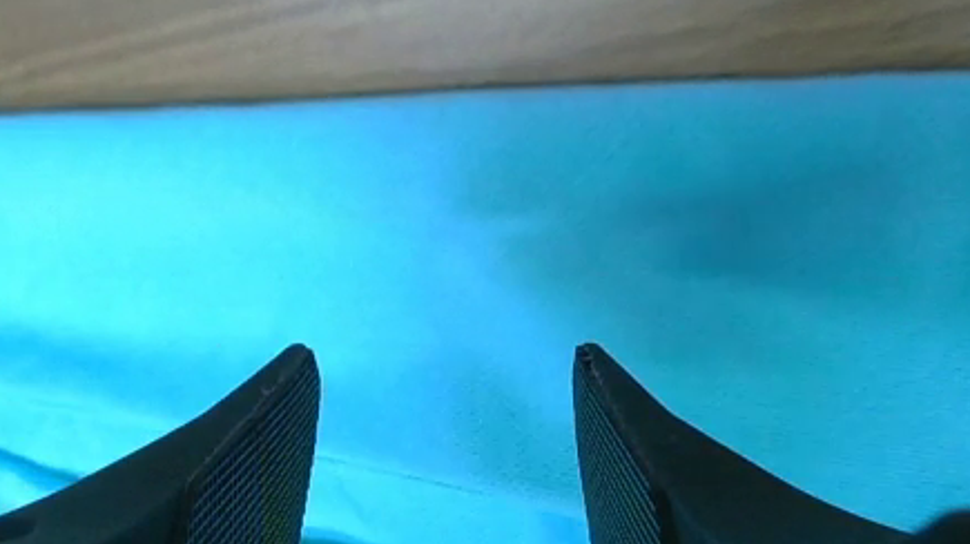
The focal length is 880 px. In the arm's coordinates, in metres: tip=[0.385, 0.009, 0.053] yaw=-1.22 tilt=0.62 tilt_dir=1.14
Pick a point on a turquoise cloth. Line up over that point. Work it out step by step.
Turquoise cloth: at (899, 284)
Where the gripper would land: (537, 262)
Gap right in the image ≈ 0.068 m
Gap up in the image ≈ 0.010 m (as if seen from straight overhead; perspective puts the point's pixel below the landing spot)
Image right, in the arm's axes = (cos(yaw), sin(yaw)) = (cos(-1.22), sin(-1.22)) = (0.344, -0.939)
Image up, in the arm's axes = (-sin(yaw), cos(yaw)) = (0.939, 0.344)
Move = gap right × image right + gap up × image up = 0.068 × (0.344, -0.939) + 0.010 × (0.939, 0.344) = (0.033, -0.060) m
Goal = tip + move = (0.385, 0.009) + (0.033, -0.060) = (0.418, -0.051) m
Distance to move = √(0.033² + (-0.060)²) = 0.068 m
Lined up before the move (within 0.02 m)? 0.068 ≥ 0.02, so no
